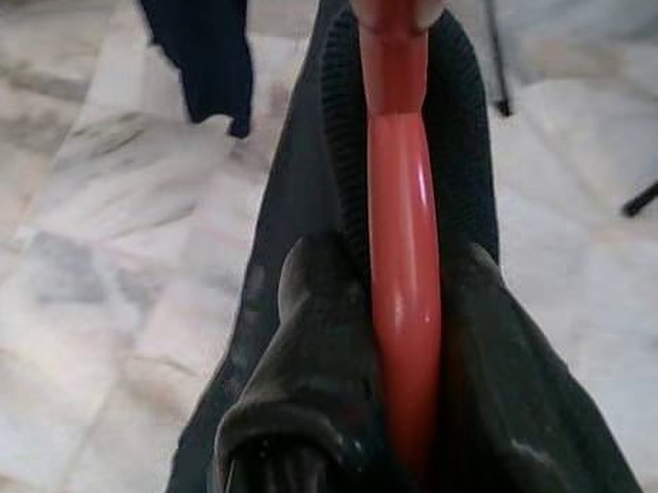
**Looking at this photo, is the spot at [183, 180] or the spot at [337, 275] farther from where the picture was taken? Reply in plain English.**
The spot at [183, 180].

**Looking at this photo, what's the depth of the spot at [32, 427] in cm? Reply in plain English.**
79.3 cm or so.

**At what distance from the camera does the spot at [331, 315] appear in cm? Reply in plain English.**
6.7 cm, roughly.

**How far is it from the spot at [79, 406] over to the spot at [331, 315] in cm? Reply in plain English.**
About 85.0 cm apart.

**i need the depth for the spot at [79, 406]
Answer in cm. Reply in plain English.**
Roughly 80.8 cm from the viewpoint.

